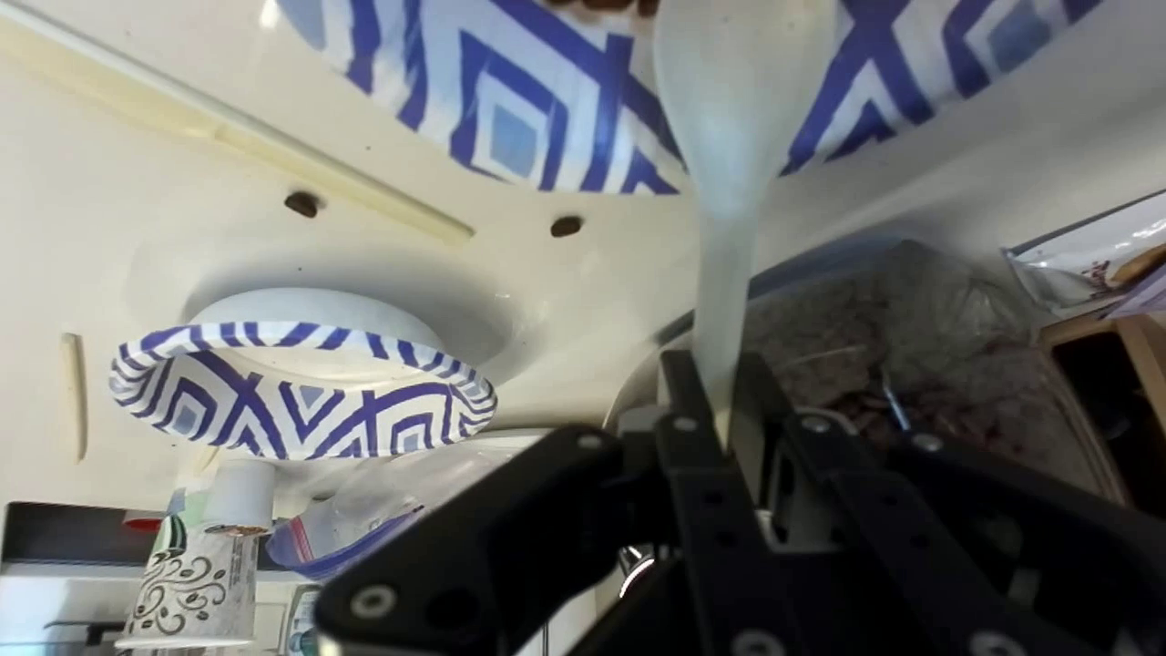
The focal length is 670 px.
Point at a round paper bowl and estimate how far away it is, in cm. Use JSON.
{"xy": [208, 397], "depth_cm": 30.6}
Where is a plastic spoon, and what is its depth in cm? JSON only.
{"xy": [742, 51], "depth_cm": 12.9}
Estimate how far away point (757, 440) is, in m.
0.142
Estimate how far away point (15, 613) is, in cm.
155.7
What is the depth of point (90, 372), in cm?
32.9
